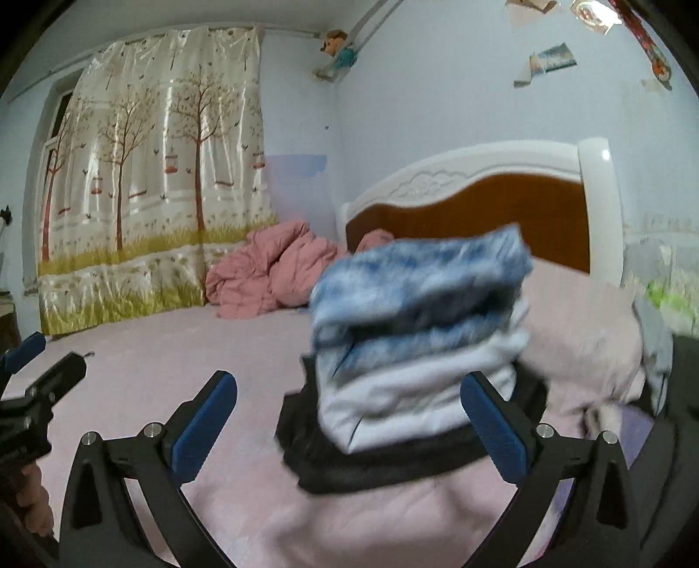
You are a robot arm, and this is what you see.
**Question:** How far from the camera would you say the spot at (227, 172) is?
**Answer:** 1290 millimeters

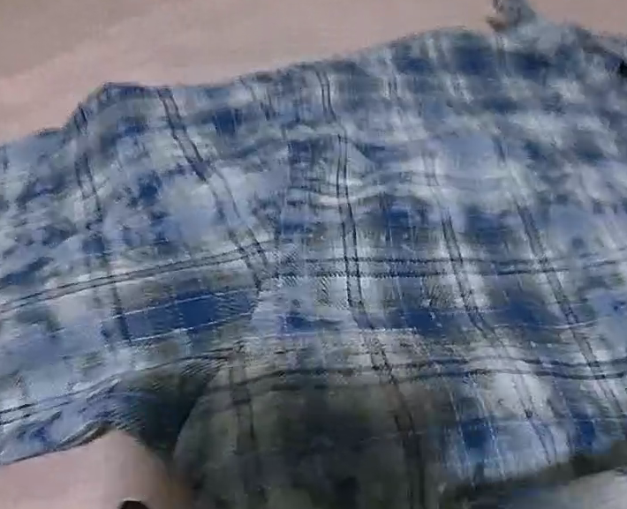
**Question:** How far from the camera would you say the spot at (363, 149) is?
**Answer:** 257 millimeters

